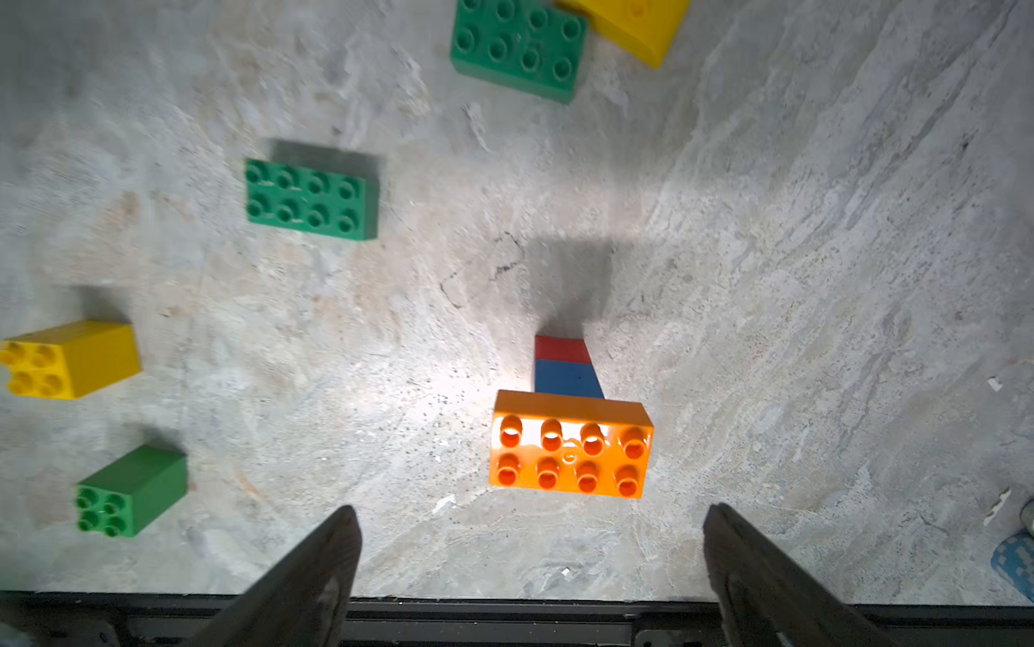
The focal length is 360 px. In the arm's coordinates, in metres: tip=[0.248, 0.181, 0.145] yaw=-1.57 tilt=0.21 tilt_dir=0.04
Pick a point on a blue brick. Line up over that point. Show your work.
Blue brick: at (561, 378)
Going straight down, the gripper lands at: (529, 426)
Offset right in the image ≈ 0.015 m
Offset up in the image ≈ 0.003 m
Image right, in the arm's axes = (cos(yaw), sin(yaw)) = (cos(-1.57), sin(-1.57)) = (0.001, -1.000)
Image up, in the arm's axes = (-sin(yaw), cos(yaw)) = (1.000, 0.001)
Move = offset right × image right + offset up × image up = 0.015 × (0.001, -1.000) + 0.003 × (1.000, 0.001) = (0.003, -0.015) m
New position = tip + move = (0.248, 0.181) + (0.003, -0.015) = (0.251, 0.166) m
Length of the move = √(0.003² + (-0.015)²) = 0.015 m
Lined up to begin with (within 0.02 m)? 0.015 < 0.02, so yes
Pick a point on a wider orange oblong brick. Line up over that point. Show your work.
Wider orange oblong brick: at (561, 425)
Going straight down, the gripper lands at: (529, 426)
Offset right in the image ≈ 0.012 m
Offset up in the image ≈ 0.001 m
Image right, in the arm's axes = (cos(yaw), sin(yaw)) = (cos(-1.57), sin(-1.57)) = (0.001, -1.000)
Image up, in the arm's axes = (-sin(yaw), cos(yaw)) = (1.000, 0.001)
Move = offset right × image right + offset up × image up = 0.012 × (0.001, -1.000) + 0.001 × (1.000, 0.001) = (0.001, -0.012) m
New position = tip + move = (0.248, 0.181) + (0.001, -0.012) = (0.249, 0.169) m
Length of the move = √(0.001² + (-0.012)²) = 0.012 m
Lined up to begin with (within 0.02 m)? 0.012 < 0.02, so yes
